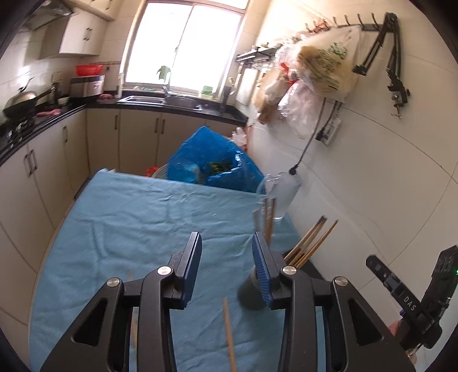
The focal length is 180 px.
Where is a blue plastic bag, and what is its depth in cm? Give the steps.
Location: (189, 164)
Opposite edges: (176, 151), (254, 163)
Apparent size = √((254 - 176)² + (163 - 151)²) = 79 px
Physical size ≈ 37.8 cm
Depth = focal length × physical size / apparent size = 180 × 37.8 / 79 = 86.1 cm
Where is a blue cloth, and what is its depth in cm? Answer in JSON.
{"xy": [124, 227], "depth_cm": 37.6}
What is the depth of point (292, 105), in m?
0.63
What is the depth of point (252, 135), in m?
1.29
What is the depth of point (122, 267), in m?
0.29
